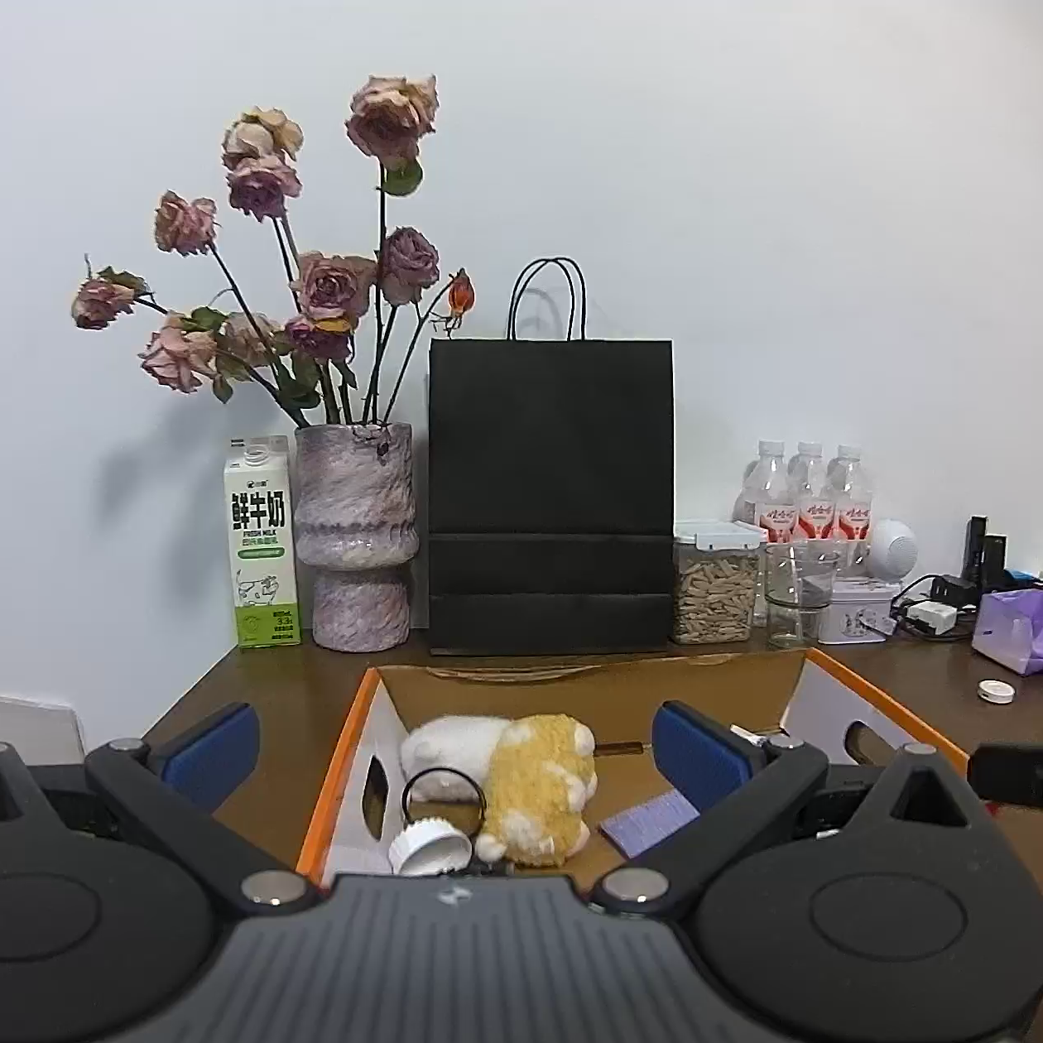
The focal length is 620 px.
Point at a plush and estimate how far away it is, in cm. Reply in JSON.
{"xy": [529, 785], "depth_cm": 30.3}
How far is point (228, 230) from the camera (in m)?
0.68
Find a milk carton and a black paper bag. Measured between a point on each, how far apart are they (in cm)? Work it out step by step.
Milk carton: at (260, 543), depth ≈ 65.3 cm
Black paper bag: at (549, 496), depth ≈ 62.3 cm
Offset in the image plane ≈ 31.1 cm
Depth offset = 65.3 - 62.3 = 3.0 cm
Total distance = sqrt(offset in the image plane^2 + depth offset^2) = sqrt(31.1^2 + 3.0^2) = 31.2 cm
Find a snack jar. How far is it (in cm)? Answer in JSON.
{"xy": [714, 583], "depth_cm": 63.3}
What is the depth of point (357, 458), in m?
0.61
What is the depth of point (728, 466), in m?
0.72
